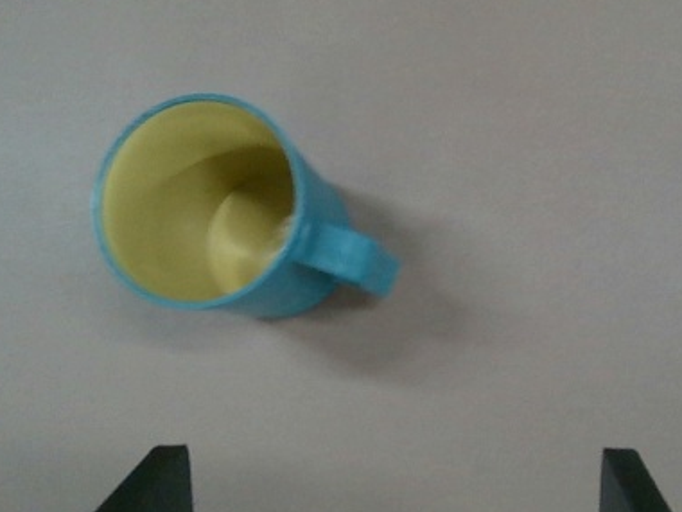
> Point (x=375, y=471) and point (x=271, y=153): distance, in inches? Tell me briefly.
6.2 in
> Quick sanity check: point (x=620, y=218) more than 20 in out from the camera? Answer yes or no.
No
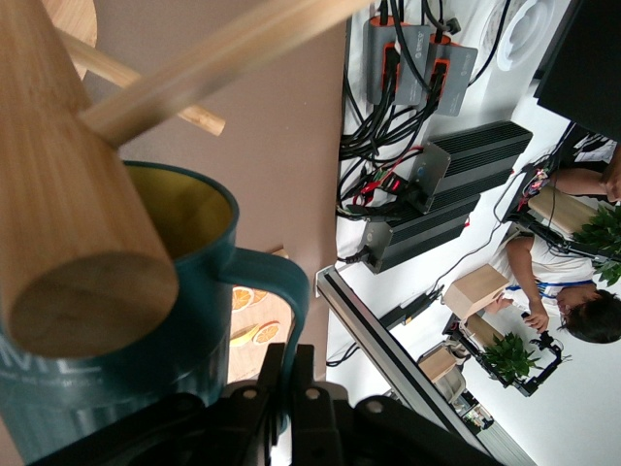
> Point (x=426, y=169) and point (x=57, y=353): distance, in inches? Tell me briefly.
24.5 in
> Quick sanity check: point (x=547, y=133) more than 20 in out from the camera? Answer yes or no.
Yes
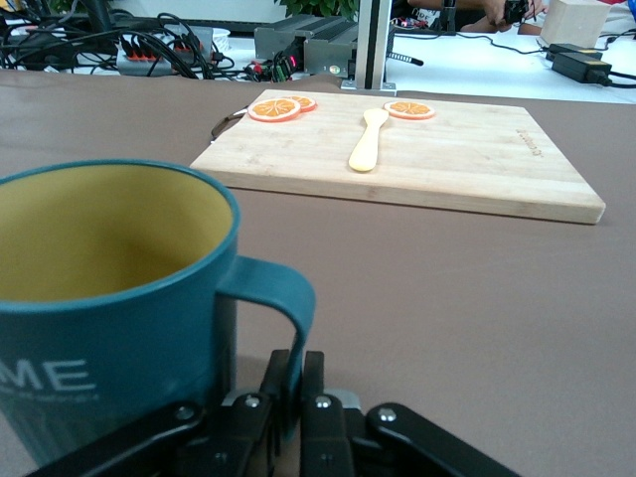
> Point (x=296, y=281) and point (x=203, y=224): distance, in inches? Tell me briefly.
1.7 in
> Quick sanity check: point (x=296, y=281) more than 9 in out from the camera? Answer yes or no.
No
